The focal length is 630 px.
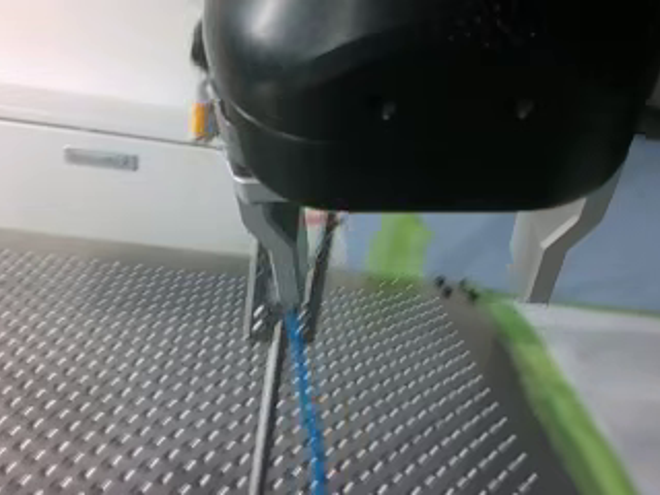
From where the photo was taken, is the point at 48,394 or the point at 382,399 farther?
the point at 382,399

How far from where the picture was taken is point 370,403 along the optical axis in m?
0.441

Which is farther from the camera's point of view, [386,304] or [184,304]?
[386,304]

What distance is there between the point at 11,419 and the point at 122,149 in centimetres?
78.3

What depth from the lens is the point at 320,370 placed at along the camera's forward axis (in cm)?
47.8

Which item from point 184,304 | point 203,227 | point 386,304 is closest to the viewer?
point 184,304

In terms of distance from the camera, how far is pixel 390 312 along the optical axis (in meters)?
0.601

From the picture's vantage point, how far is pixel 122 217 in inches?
44.35

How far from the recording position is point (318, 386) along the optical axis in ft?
1.490

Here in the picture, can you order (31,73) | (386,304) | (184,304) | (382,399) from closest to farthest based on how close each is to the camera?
(382,399) → (184,304) → (386,304) → (31,73)

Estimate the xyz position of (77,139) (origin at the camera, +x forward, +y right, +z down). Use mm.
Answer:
(1081, -420, -180)

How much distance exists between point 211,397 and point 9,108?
869 millimetres

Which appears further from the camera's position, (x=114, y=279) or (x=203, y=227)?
(x=203, y=227)

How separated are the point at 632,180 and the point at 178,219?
2.592ft

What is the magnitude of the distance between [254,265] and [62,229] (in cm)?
95.4

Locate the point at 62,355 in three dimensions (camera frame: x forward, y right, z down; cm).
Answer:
(44.8, -18.6, 7.6)

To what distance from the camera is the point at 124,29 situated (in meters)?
1.272

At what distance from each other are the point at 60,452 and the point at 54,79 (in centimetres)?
111.9

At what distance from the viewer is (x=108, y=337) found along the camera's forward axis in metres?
0.480

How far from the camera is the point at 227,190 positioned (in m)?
1.128

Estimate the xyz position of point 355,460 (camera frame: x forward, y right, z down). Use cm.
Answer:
(37.8, 1.6, 13.0)

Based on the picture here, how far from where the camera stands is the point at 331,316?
572 millimetres

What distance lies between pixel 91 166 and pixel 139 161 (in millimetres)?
78
